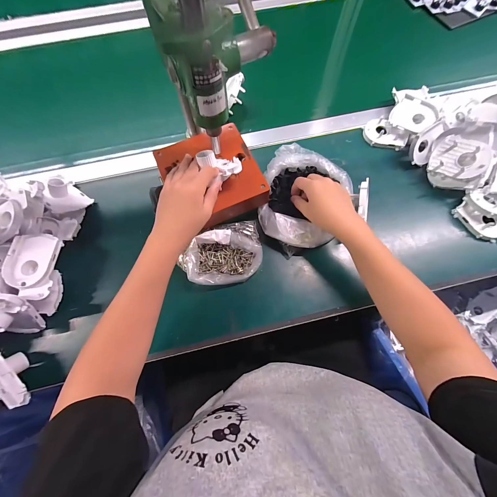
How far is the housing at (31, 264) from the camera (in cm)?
37.5
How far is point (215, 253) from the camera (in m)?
0.392
